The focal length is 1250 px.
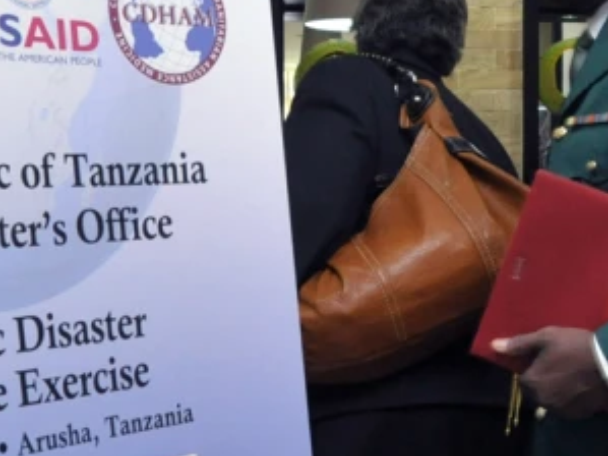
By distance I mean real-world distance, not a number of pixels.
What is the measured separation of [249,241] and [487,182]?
19.9 inches

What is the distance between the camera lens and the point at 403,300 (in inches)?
62.5

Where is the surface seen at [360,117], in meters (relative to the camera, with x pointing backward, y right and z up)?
(-1.68, 0.08, 0.15)

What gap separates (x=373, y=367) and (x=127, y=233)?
0.55 metres

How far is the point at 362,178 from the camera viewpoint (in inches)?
65.0

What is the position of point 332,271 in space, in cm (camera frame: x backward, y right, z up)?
(-162, 4, -6)

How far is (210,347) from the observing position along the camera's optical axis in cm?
125

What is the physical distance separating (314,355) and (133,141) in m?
0.51

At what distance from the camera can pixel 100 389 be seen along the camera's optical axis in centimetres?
116

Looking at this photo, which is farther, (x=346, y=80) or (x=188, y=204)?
(x=346, y=80)

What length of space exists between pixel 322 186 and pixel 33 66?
22.6 inches

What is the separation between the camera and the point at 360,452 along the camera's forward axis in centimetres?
168

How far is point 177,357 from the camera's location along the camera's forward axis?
4.00 ft

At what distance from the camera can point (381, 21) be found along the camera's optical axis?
5.98 feet

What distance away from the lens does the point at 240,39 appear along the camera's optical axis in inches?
51.2

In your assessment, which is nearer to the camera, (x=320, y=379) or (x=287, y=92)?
(x=320, y=379)

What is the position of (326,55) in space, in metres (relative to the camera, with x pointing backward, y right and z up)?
(-1.88, 0.03, 0.26)

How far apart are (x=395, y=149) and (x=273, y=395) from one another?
508mm

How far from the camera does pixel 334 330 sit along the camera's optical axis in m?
1.59

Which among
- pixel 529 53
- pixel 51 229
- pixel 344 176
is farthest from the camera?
pixel 529 53

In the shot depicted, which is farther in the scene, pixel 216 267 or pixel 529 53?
pixel 529 53

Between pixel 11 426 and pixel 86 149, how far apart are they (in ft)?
0.83

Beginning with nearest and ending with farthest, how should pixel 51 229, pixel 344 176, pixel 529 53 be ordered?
pixel 51 229
pixel 344 176
pixel 529 53
